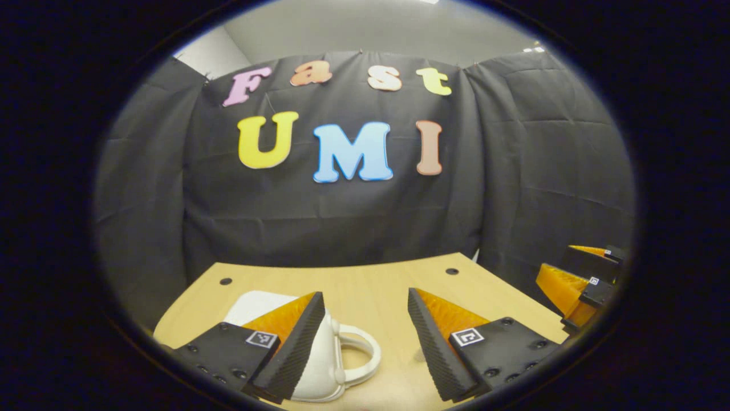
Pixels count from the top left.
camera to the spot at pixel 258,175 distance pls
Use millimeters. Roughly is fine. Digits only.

834

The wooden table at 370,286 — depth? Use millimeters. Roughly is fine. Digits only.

590

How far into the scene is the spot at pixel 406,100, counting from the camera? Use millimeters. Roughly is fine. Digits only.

846

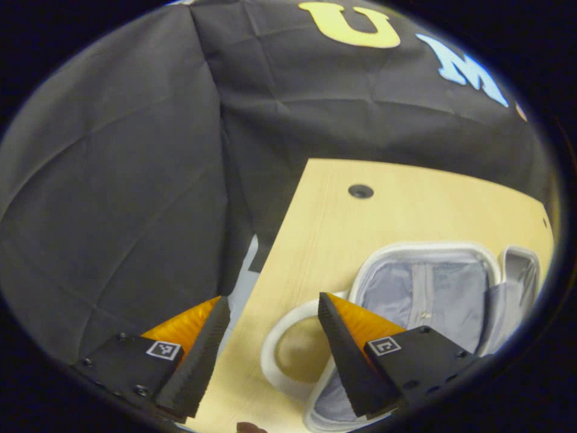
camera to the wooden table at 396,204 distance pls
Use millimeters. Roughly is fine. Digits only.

403

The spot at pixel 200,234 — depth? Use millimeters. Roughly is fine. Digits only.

698

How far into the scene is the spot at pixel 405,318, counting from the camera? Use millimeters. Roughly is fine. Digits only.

216

